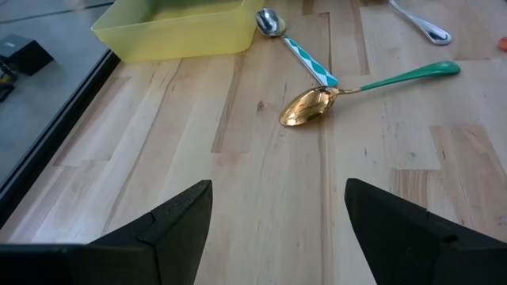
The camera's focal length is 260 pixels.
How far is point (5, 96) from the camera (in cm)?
229.1
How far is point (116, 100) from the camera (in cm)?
38.2
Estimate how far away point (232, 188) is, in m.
0.25
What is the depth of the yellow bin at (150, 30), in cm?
39.8
